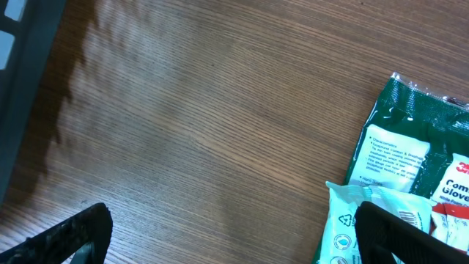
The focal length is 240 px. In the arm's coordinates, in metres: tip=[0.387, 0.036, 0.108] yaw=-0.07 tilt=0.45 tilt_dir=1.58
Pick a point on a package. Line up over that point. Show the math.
Package: at (409, 206)
Going straight down, the gripper lands at: (239, 169)
Gap right in the picture ≈ 0.135 m
Gap up in the picture ≈ -0.023 m
Picture right, in the arm's axes = (cos(yaw), sin(yaw)) = (cos(-0.07), sin(-0.07)) = (0.998, -0.070)
Picture up, in the arm's axes = (-sin(yaw), cos(yaw)) = (0.070, 0.998)
Move = gap right × picture right + gap up × picture up = 0.135 × (0.998, -0.070) + (-0.023) × (0.070, 0.998) = (0.133, -0.032) m
New position = tip + move = (0.387, 0.036) + (0.133, -0.032) = (0.520, 0.004) m
Distance to move = √(0.133² + (-0.032)²) = 0.137 m
Lined up already (within 0.02 m)? 0.137 ≥ 0.02, so no
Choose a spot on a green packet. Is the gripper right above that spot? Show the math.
Green packet: at (409, 160)
Going straight down, the gripper lands at: (239, 169)
Gap right in the picture ≈ 0.145 m
Gap up in the picture ≈ 0.012 m
Picture right, in the arm's axes = (cos(yaw), sin(yaw)) = (cos(-0.07), sin(-0.07)) = (0.998, -0.070)
Picture up, in the arm's axes = (-sin(yaw), cos(yaw)) = (0.070, 0.998)
Move = gap right × picture right + gap up × picture up = 0.145 × (0.998, -0.070) + 0.012 × (0.070, 0.998) = (0.146, 0.002) m
New position = tip + move = (0.387, 0.036) + (0.146, 0.002) = (0.533, 0.038) m
Distance to move = √(0.146² + 0.002²) = 0.146 m
Lined up (within 0.02 m)? 0.146 ≥ 0.02, so no
